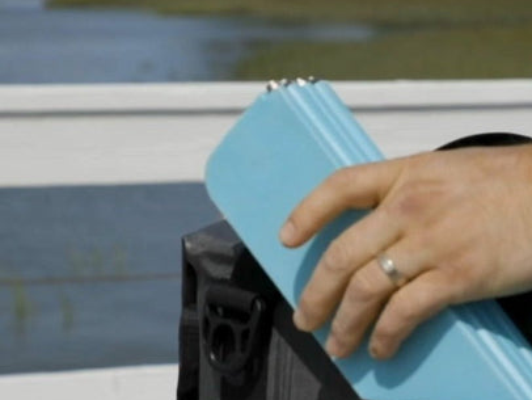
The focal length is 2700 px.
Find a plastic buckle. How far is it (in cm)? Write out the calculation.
Pixel: (231, 327)
Opposite edges: (228, 375), (232, 287)
Size in pixels = √((232 − 228)² + (375 − 287)²) = 88 px
True size ≈ 5.0 cm
Depth = focal length × true size / size in pixels = 2700 × 5.0 / 88 = 153.4 cm
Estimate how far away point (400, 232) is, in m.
1.417
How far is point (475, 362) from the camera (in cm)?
142.5
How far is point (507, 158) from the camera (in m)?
1.430
